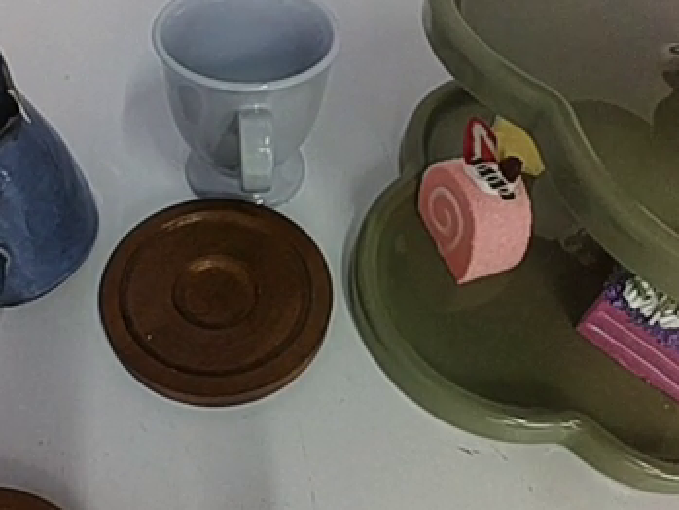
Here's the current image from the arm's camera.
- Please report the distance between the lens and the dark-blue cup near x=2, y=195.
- 260 millimetres.
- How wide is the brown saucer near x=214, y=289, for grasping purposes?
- 108 millimetres.
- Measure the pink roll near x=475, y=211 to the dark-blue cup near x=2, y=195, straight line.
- 213 millimetres.
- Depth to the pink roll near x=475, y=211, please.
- 305 millimetres.
